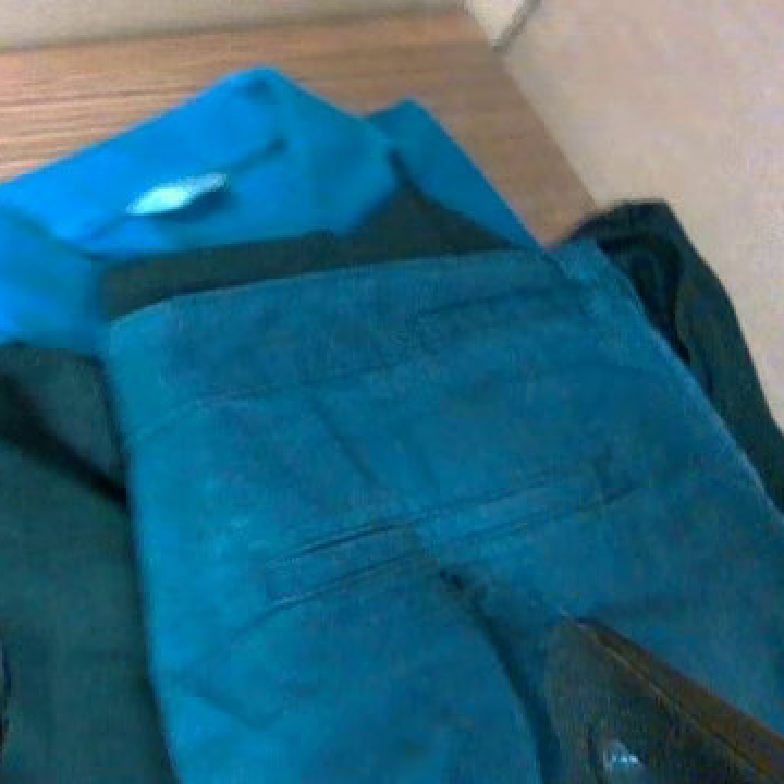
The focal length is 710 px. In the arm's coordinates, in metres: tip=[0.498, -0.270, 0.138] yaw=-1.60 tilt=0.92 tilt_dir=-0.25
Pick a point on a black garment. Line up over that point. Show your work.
Black garment: pixel (637, 231)
Spot straight below the gripper: (175, 695)
Offset right in the image ≈ 0.196 m
Offset up in the image ≈ 0.203 m
Image right, in the arm's axes = (cos(yaw), sin(yaw)) = (cos(-1.60), sin(-1.60)) = (-0.029, -1.000)
Image up, in the arm's axes = (-sin(yaw), cos(yaw)) = (1.000, -0.029)
Move = offset right · image right + offset up · image up = 0.196 · (-0.029, -1.000) + 0.203 · (1.000, -0.029) = (0.197, -0.202) m
Goal = tip + move = (0.498, -0.270) + (0.197, -0.202) = (0.695, -0.472) m
Length of the move = √(0.197² + (-0.202)²) = 0.282 m
Lined up already (within 0.02 m)? 0.282 ≥ 0.02, so no
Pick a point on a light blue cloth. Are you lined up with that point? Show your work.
Light blue cloth: pixel (308, 162)
Spot straight below the gripper: (175, 695)
Offset right in the image ≈ 0.037 m
Offset up in the image ≈ 0.206 m
Image right, in the arm's axes = (cos(yaw), sin(yaw)) = (cos(-1.60), sin(-1.60)) = (-0.029, -1.000)
Image up, in the arm's axes = (-sin(yaw), cos(yaw)) = (1.000, -0.029)
Move = offset right · image right + offset up · image up = 0.037 · (-0.029, -1.000) + 0.206 · (1.000, -0.029) = (0.205, -0.043) m
Goal = tip + move = (0.498, -0.270) + (0.205, -0.043) = (0.703, -0.313) m
Length of the move = √(0.205² + (-0.043)²) = 0.209 m
Lined up (within 0.02 m)? 0.209 ≥ 0.02, so no
